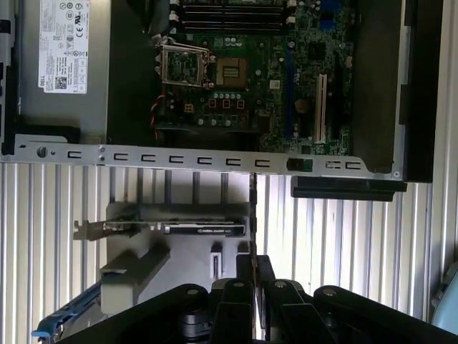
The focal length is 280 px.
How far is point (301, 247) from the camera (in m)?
0.38
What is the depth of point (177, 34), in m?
0.37
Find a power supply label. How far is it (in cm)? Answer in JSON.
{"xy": [64, 19], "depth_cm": 23.5}
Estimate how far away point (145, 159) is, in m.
0.22
